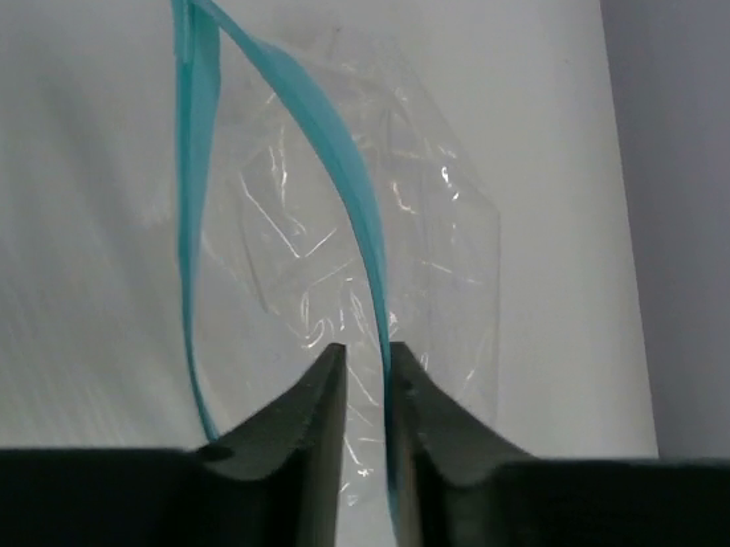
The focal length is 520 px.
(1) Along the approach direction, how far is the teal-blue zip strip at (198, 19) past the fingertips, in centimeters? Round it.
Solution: 12cm.
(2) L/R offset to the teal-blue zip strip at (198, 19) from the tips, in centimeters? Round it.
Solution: Left: 7cm.
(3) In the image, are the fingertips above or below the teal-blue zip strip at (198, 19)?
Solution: Below.
